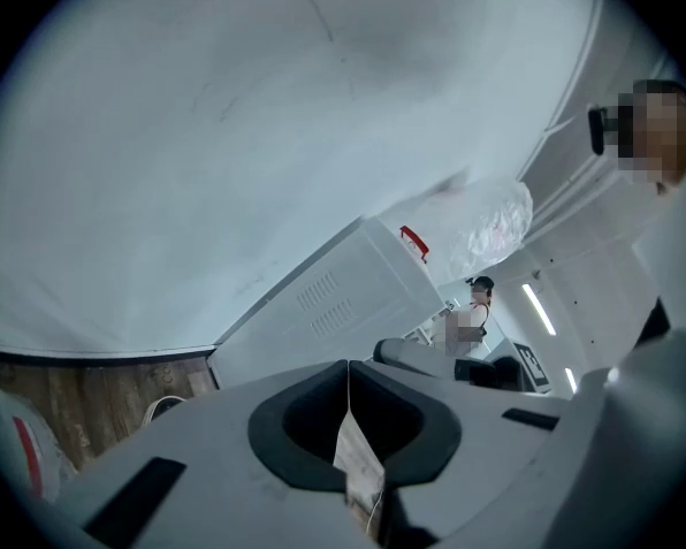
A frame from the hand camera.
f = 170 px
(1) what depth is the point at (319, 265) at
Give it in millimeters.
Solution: Estimated at 425 mm.
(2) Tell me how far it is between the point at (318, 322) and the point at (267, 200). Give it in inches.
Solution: 11.2 in
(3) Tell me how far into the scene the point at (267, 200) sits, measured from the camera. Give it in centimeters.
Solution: I'd estimate 24.3 cm.
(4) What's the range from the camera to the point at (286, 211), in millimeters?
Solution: Around 282 mm.
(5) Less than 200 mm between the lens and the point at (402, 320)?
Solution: No.
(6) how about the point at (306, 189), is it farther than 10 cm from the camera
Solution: Yes.
